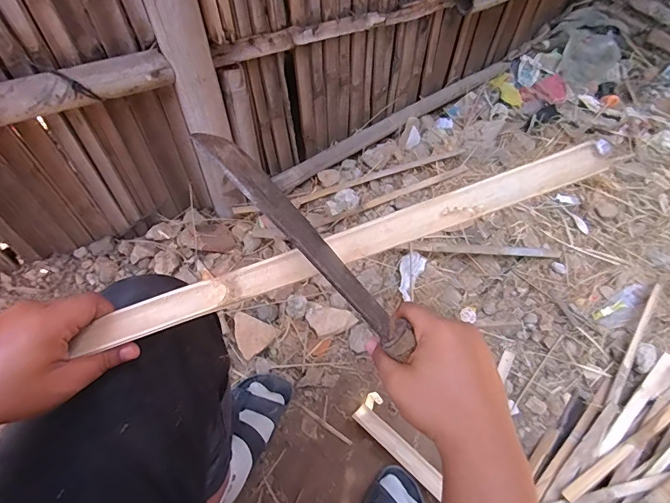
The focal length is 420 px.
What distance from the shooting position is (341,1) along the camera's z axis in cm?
85.1

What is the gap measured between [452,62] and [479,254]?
2.006 ft

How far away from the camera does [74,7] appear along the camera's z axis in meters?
0.606

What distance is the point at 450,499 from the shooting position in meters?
0.278

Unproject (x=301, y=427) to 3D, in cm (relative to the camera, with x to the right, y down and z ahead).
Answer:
(-6.3, 33.2, 79.1)

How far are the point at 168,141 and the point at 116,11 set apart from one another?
0.786 ft

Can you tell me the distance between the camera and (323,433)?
78.8 cm

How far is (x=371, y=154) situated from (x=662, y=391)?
0.805 m

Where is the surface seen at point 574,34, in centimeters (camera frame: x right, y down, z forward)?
(80.8, -73.3, 141.3)

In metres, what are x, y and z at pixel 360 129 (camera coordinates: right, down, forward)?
(0.069, -0.328, 1.130)

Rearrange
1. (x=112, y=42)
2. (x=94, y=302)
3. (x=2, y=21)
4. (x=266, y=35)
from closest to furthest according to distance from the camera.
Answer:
1. (x=94, y=302)
2. (x=2, y=21)
3. (x=112, y=42)
4. (x=266, y=35)

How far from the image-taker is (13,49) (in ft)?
1.944

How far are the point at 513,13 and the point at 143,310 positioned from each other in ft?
4.578

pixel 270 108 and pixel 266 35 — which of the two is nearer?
pixel 266 35

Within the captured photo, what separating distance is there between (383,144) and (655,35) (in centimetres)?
104.9

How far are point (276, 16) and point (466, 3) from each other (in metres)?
0.532

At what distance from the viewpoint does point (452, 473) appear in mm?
283

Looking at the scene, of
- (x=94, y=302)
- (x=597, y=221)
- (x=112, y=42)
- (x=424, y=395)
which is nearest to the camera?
(x=424, y=395)

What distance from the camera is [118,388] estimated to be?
1.338 feet

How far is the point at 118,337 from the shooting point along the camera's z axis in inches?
13.98

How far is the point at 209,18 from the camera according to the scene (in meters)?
0.672

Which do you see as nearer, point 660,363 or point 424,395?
point 424,395
